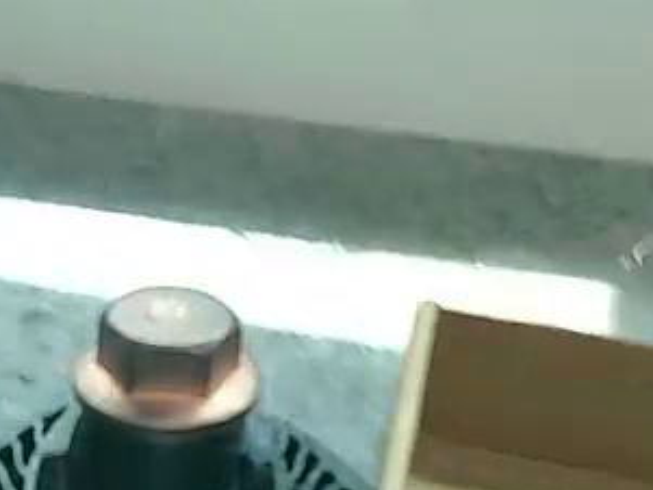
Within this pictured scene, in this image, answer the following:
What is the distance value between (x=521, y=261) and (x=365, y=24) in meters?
0.13

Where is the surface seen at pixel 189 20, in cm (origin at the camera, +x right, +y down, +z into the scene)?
(-6.3, -10.3, 44.6)

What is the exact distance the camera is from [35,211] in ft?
1.23

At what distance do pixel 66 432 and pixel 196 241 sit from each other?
254 millimetres

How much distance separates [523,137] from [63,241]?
0.720 feet

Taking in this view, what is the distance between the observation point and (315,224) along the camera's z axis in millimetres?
387

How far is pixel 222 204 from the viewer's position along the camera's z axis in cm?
39.3

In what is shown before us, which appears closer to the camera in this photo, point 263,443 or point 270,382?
point 263,443

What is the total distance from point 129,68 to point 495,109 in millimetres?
172

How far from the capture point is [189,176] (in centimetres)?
41.0

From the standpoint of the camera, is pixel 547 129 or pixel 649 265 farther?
pixel 547 129

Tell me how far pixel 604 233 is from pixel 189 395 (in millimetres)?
324

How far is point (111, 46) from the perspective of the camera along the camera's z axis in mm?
456

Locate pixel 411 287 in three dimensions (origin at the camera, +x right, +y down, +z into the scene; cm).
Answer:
(3.0, 1.5, 35.9)

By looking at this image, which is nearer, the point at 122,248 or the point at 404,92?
the point at 122,248

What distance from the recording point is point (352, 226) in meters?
0.39

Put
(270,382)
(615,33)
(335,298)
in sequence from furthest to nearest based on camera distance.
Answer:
(615,33)
(335,298)
(270,382)

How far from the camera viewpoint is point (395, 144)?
455mm

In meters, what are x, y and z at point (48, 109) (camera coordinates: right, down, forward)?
(-0.130, -0.064, 0.449)

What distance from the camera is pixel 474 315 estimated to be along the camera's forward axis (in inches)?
10.45

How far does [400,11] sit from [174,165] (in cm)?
12.0

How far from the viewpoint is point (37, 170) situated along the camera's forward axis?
1.313 ft

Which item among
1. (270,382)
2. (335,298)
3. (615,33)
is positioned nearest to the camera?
(270,382)
